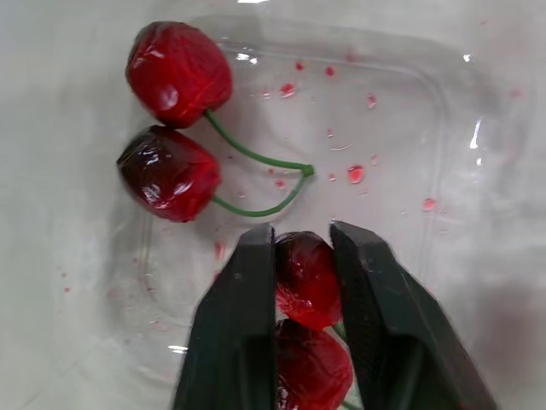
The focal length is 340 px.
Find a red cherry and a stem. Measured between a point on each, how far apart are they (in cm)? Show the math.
Red cherry: at (167, 171), depth ≈ 9.8 cm
Stem: at (308, 170), depth ≈ 11.6 cm
Difference across the image ≈ 4.3 cm
Depth difference = 11.6 - 9.8 = 1.8 cm
Total distance = √(difference across the image² + depth difference²) = √(4.3² + 1.8²) = 4.7 cm
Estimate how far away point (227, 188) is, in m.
0.12
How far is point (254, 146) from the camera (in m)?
0.12
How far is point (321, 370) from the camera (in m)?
0.10
